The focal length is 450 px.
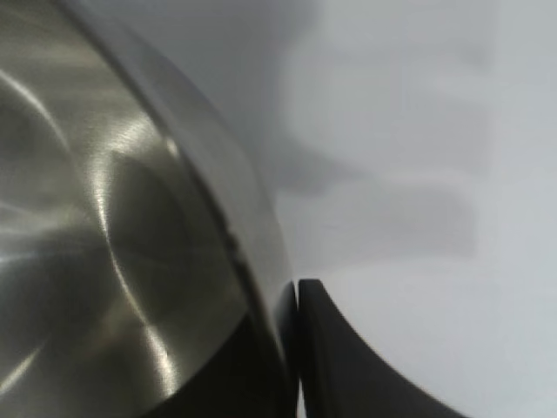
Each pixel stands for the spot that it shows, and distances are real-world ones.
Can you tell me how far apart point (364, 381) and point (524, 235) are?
0.11 m

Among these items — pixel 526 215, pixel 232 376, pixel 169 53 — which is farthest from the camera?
pixel 169 53

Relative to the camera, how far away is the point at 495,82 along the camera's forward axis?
0.513 ft

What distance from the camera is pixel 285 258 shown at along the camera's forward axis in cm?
18.5

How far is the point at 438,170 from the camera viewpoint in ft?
0.54

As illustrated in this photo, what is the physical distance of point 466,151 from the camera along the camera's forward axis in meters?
0.16

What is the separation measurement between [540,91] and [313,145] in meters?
0.08

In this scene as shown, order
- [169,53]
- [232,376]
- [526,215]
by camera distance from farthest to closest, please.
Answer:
[169,53] > [526,215] > [232,376]

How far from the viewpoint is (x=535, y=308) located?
15.8 centimetres

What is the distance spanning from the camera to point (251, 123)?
18.5 cm

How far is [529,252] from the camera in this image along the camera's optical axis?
0.517 feet

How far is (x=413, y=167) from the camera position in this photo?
0.17 metres

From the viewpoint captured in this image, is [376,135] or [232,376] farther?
[376,135]

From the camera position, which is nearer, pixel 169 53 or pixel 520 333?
pixel 520 333

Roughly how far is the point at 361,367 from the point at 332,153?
0.11 metres

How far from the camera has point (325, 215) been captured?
0.18 m

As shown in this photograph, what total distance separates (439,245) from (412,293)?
21 mm

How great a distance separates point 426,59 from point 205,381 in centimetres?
13.6

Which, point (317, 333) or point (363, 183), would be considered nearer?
point (317, 333)

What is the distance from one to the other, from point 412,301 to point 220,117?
107mm

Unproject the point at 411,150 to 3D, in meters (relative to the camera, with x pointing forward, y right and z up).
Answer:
(0.167, 0.048, 0.018)

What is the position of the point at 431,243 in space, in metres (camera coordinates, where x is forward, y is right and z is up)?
(0.167, 0.056, -0.016)

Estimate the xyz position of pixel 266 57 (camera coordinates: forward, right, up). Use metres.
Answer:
(0.181, -0.006, 0.057)
